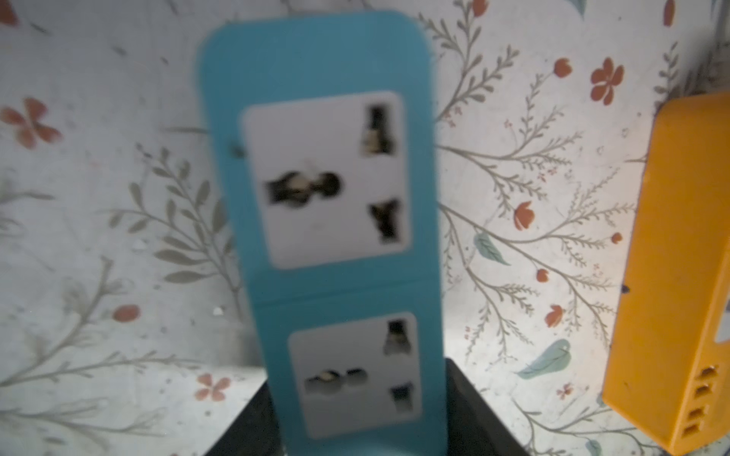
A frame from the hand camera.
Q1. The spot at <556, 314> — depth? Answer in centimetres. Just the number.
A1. 12.8

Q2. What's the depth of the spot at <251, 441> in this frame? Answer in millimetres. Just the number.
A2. 63

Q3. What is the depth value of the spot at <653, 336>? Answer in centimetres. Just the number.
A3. 12.4

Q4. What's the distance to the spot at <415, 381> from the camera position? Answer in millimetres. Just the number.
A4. 74

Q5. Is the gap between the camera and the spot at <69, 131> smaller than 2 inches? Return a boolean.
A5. False

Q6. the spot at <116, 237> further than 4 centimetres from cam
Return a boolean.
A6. True

